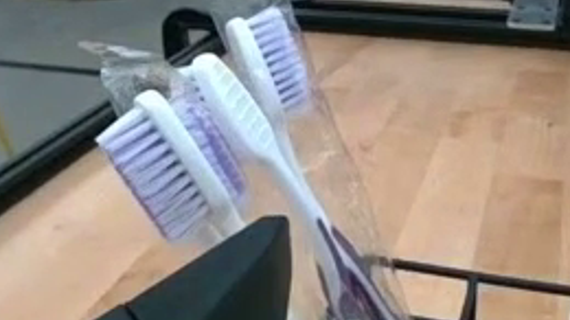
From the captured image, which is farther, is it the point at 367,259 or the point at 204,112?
the point at 367,259

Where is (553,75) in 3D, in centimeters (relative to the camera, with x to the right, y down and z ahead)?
(25.2, -7.9, 63.7)

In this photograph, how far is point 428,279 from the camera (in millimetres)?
387

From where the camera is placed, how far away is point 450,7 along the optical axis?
79.7 centimetres

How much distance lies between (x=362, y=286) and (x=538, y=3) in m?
0.650

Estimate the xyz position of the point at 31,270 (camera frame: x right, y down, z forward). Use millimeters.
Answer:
(-141, 62, 429)

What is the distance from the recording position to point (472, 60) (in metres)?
0.687

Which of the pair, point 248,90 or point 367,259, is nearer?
point 248,90

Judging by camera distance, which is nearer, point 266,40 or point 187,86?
point 187,86

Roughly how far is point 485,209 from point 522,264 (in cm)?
5.9

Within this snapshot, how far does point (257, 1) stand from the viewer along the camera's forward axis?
0.625 ft

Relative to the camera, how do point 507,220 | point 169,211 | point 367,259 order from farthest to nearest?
point 507,220 → point 367,259 → point 169,211

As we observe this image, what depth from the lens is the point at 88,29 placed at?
3865 millimetres

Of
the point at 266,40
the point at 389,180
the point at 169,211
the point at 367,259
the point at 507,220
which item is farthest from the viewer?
the point at 389,180

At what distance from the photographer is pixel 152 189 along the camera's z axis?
0.151 meters

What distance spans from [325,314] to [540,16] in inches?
24.77

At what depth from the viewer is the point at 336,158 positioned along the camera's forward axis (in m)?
0.211

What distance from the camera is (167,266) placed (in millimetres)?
421

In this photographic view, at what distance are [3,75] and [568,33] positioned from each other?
10.064 feet

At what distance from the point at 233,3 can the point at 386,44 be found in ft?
1.881

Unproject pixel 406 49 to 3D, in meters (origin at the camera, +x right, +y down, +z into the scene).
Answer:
(0.128, -0.116, 0.726)

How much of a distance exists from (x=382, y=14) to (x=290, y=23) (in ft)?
2.082

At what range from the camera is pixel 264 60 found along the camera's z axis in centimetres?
19.0
